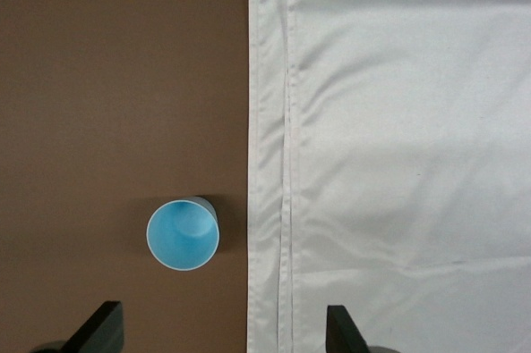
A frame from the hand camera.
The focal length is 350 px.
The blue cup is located 11.4 in from the end effector's fingertips.
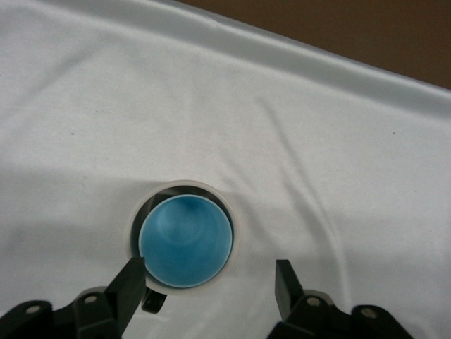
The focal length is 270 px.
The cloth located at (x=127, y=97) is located 8.5 in from the end effector's fingertips.
